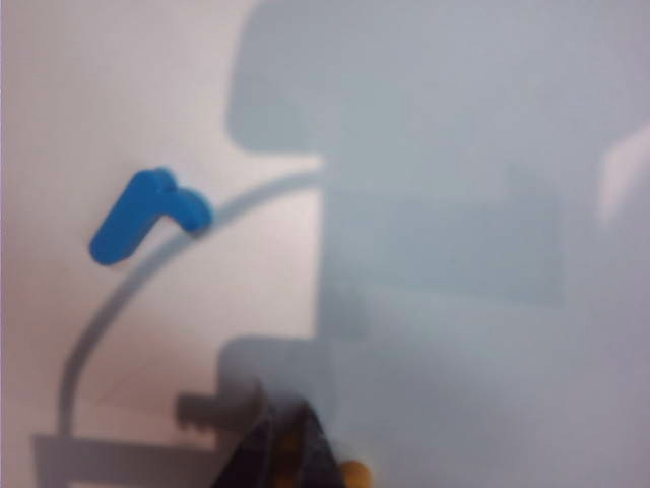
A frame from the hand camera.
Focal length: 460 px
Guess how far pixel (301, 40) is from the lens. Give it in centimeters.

8.2 cm.

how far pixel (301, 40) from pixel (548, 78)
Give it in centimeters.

4.3 cm.

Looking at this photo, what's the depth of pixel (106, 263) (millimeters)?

92 mm.

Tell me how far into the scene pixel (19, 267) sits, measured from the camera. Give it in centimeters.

9.8 cm.

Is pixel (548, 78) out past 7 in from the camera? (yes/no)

No.

